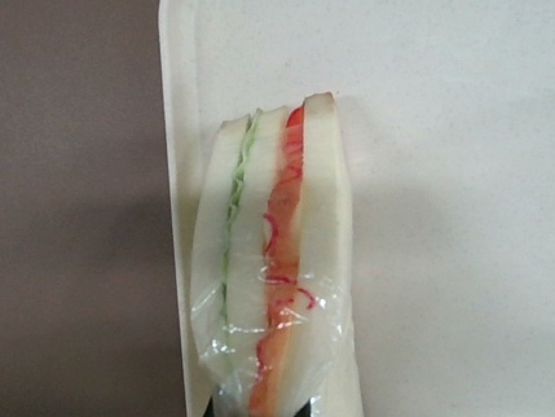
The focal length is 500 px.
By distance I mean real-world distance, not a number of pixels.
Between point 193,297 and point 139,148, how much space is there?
102 mm

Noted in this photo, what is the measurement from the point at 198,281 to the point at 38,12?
153 mm

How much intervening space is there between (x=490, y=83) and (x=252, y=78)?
3.64 inches

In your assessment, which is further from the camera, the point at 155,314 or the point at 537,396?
the point at 155,314

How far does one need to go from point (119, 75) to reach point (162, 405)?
5.97 inches

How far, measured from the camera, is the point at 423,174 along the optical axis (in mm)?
198

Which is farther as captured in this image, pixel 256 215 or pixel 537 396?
pixel 537 396

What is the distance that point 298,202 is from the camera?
0.148 meters

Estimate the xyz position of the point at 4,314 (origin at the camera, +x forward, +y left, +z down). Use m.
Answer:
(0.247, 0.132, 0.052)

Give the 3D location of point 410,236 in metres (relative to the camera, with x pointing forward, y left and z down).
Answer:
(0.202, -0.055, 0.012)

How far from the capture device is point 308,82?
0.203 m

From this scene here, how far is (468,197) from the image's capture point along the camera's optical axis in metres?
0.196

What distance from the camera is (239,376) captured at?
4.93 inches

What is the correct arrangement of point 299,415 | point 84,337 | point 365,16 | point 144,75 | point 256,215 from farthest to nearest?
point 84,337 → point 144,75 → point 365,16 → point 256,215 → point 299,415

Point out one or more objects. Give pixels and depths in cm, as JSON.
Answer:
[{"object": "sandwich", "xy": [273, 298], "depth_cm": 13.2}]

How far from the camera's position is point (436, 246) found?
7.91 inches

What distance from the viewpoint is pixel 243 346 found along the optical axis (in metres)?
0.127

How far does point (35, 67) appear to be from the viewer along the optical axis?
0.226 metres
